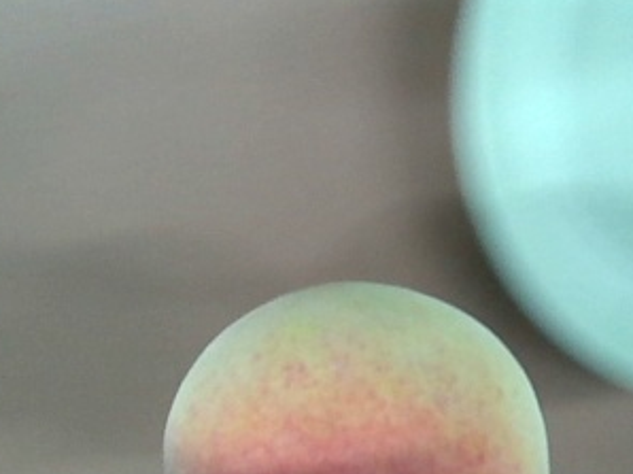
distance from camera to point (253, 315): 16.3 centimetres
point (368, 336) depth value: 15.1 centimetres
extra depth of point (103, 52) over point (190, 453): 11.6 centimetres
point (204, 249) range from camera: 28.7 centimetres
estimated depth of point (158, 319): 29.8 centimetres
point (370, 385) z-depth: 14.6 centimetres
